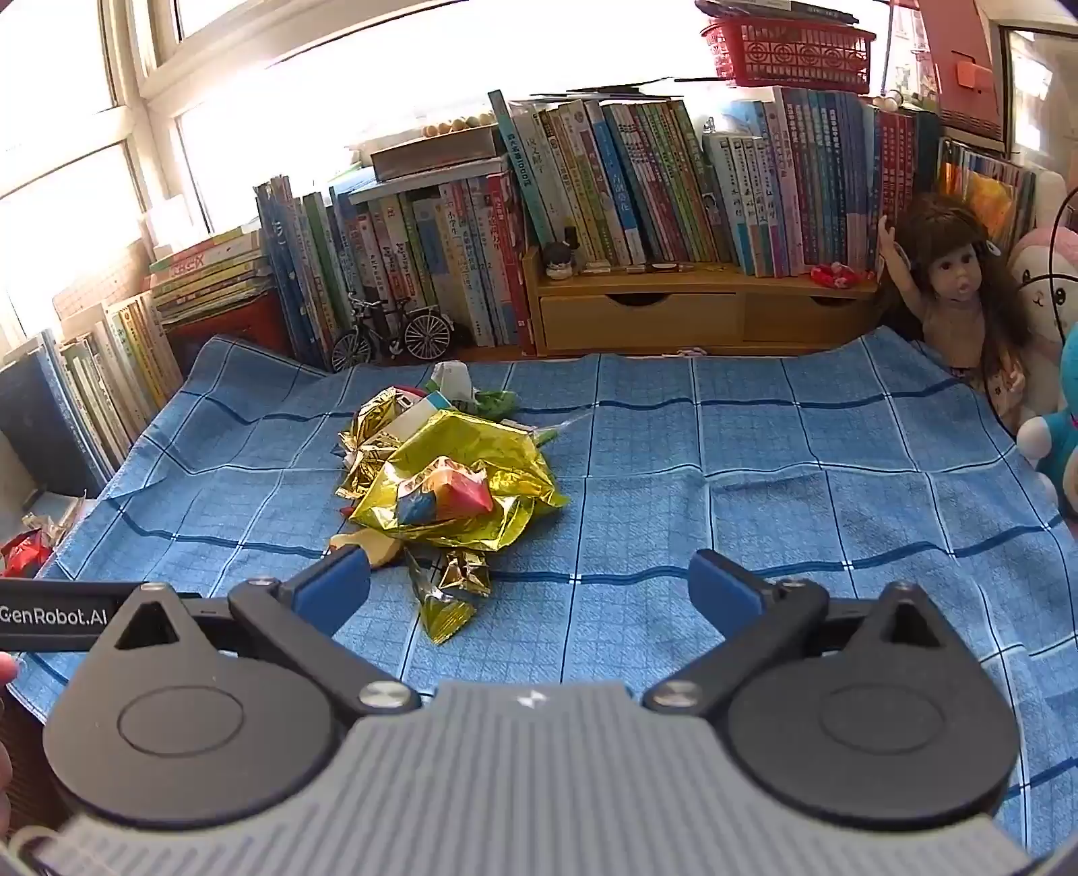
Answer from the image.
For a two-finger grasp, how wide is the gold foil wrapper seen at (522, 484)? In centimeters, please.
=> 14.0
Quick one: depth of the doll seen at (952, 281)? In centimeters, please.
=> 35.9
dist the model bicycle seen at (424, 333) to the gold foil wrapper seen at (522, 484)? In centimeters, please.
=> 34.4
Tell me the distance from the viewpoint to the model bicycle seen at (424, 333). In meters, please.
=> 0.656
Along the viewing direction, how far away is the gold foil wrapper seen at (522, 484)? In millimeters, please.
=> 393
